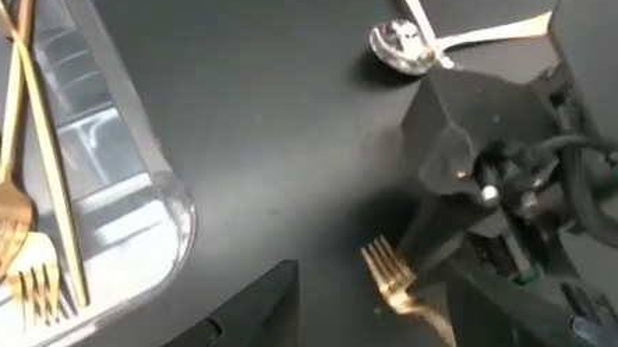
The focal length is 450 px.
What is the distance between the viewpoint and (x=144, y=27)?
0.303 metres

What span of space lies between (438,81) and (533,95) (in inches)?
1.86

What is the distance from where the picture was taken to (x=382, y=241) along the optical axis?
0.975ft

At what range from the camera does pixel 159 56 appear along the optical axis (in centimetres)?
30.0

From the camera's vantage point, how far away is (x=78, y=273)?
251 millimetres

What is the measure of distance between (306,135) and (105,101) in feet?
0.411

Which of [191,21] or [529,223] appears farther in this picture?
[191,21]

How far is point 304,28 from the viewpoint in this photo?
1.075ft

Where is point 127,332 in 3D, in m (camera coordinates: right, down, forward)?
(-0.101, 0.089, 0.252)

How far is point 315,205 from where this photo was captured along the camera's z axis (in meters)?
0.295

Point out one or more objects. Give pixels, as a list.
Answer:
- clear bin (92, 128)

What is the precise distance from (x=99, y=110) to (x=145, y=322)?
0.129 m

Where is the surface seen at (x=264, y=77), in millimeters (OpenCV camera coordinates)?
(-30, -64, 311)

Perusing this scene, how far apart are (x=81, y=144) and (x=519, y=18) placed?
1.126 feet

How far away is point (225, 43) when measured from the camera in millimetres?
312

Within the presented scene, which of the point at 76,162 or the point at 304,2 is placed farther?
the point at 304,2

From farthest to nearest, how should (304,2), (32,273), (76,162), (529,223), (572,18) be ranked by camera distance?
(304,2) > (76,162) > (32,273) > (529,223) > (572,18)

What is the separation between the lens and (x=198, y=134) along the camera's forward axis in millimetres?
291
